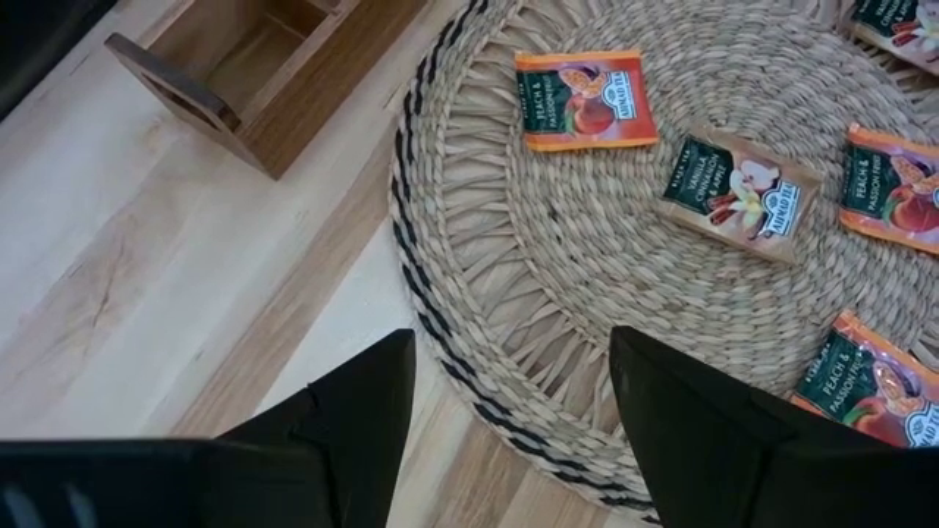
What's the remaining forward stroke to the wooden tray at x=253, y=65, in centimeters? Estimated 20.4 centimeters.
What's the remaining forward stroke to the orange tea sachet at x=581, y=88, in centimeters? Estimated 19.4 centimeters.
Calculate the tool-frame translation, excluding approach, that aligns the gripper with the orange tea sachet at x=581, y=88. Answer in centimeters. Move 5.2 centimeters right and 5.9 centimeters up.
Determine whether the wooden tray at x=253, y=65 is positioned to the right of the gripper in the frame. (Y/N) N
